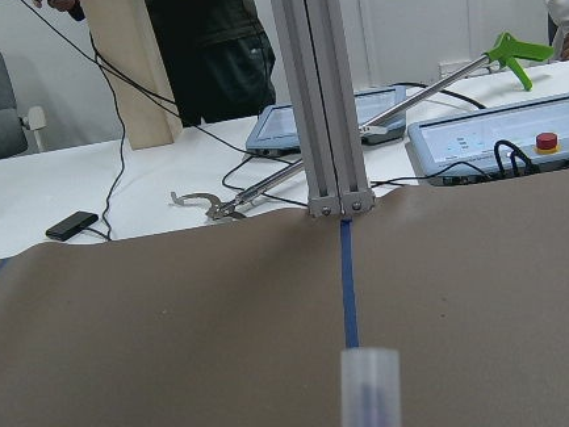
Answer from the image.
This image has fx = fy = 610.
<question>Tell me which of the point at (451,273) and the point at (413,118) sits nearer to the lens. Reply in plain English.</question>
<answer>In the comparison between the point at (451,273) and the point at (413,118), the closer to the camera is the point at (451,273).</answer>
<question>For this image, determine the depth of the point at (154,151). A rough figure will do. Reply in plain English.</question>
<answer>The distance from the camera to the point at (154,151) is 1.27m.</answer>
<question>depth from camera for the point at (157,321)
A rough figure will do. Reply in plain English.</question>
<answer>The depth at the point at (157,321) is 0.55m.</answer>
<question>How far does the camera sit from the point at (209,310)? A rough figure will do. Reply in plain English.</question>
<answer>The picture puts the point at (209,310) at a depth of 0.55m.</answer>
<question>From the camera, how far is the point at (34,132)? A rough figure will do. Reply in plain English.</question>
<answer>The point at (34,132) sits 2.32m from the camera.</answer>
